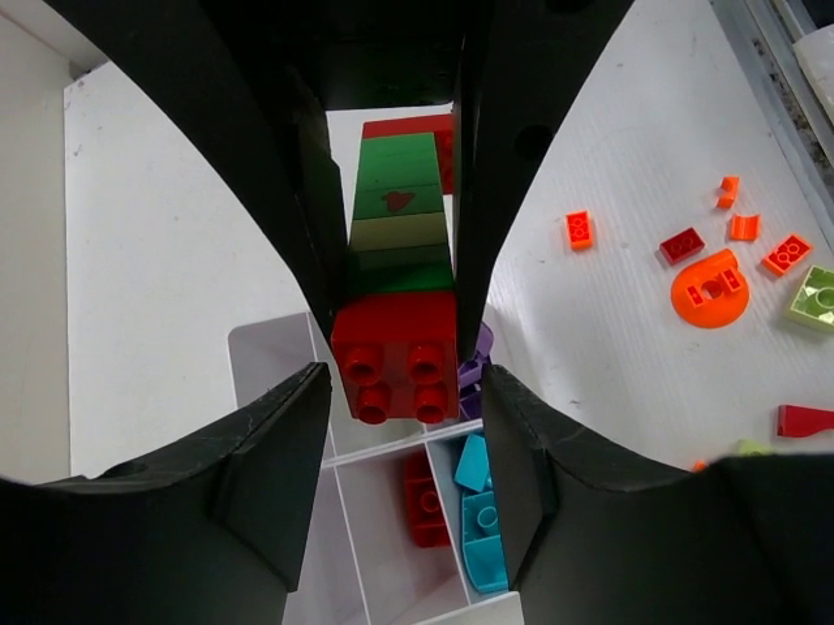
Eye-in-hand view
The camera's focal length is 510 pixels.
| range to the red lego located at (392,341) from gripper tips | 0.023 metres. |
| tool tip to the lime brick located at (812,306) | 0.300 metres. |
